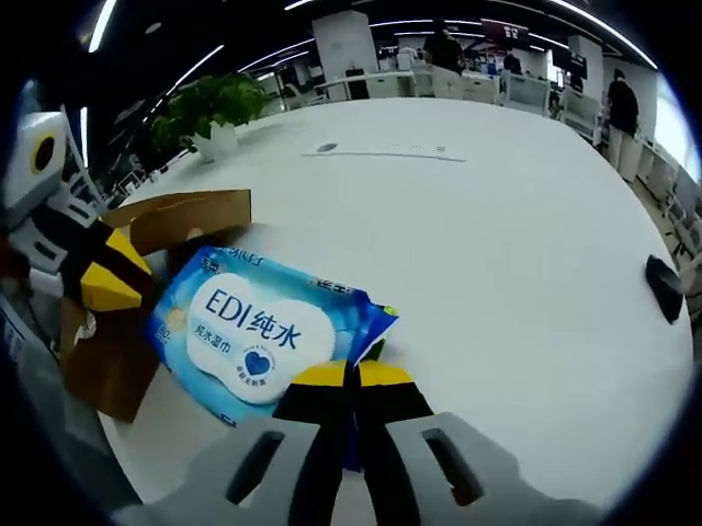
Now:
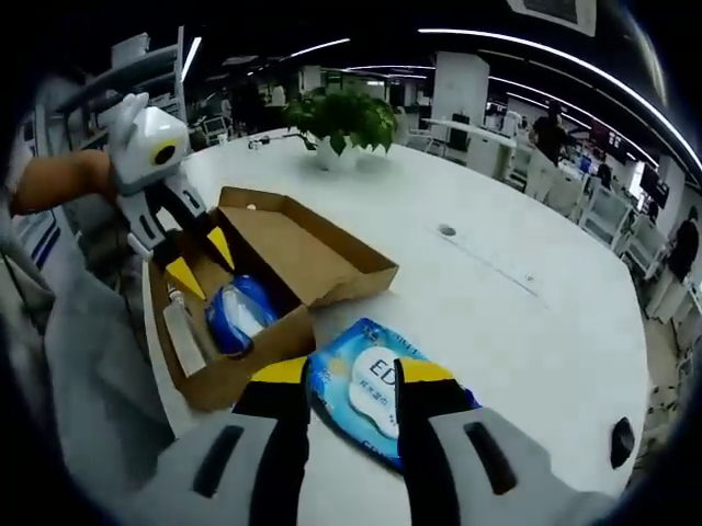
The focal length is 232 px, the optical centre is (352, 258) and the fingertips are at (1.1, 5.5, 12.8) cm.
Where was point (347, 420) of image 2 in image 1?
[197, 387]
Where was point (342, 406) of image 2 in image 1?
[187, 368]
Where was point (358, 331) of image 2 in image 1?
[196, 266]
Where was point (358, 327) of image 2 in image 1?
[196, 261]
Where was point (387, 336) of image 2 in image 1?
[228, 258]
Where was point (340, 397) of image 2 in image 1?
[182, 357]
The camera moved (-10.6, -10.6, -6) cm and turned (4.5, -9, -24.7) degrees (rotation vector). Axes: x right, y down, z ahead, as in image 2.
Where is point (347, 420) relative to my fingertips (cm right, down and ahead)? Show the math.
Match in image 1: (197, 387)
Lens distortion: too large to triangulate
Depth by eye ≈ 17.8 cm
Right of the camera ≈ -0.5 cm
Down from the camera ≈ 15.1 cm
Offset = (right, down, depth) - fingertips = (-0.5, 15.1, 17.8) - (1.1, 5.5, 12.8) = (-1.6, 9.6, 5.0) cm
Between the fingers? no
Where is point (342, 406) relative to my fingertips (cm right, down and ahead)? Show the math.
Match in image 1: (187, 368)
Lens distortion: too large to triangulate
Depth by eye ≈ 18.7 cm
Right of the camera ≈ -0.9 cm
Down from the camera ≈ 14.0 cm
Offset = (right, down, depth) - fingertips = (-0.9, 14.0, 18.7) - (1.1, 5.5, 12.8) = (-2.0, 8.5, 5.9) cm
Between the fingers? no
